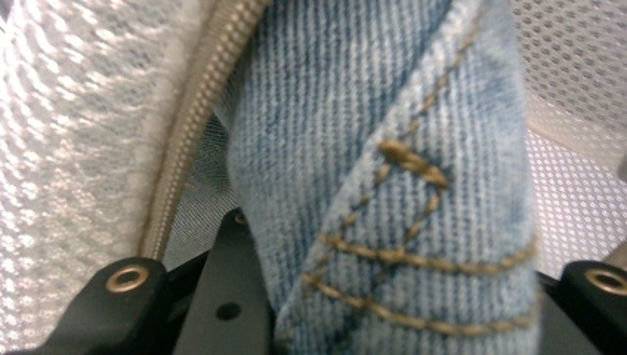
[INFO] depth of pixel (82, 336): 2.1 inches
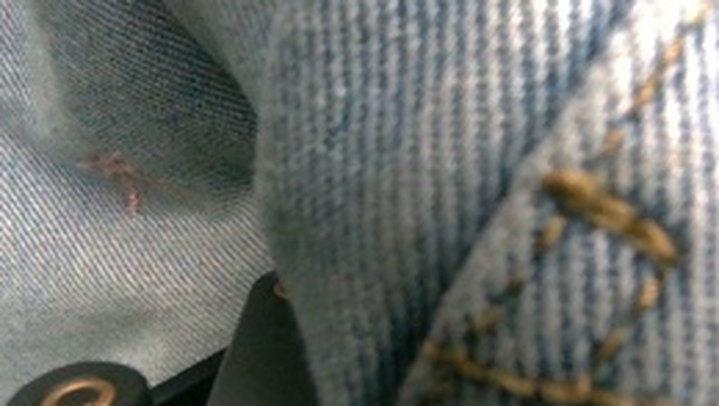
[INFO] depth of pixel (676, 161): 1.9 inches
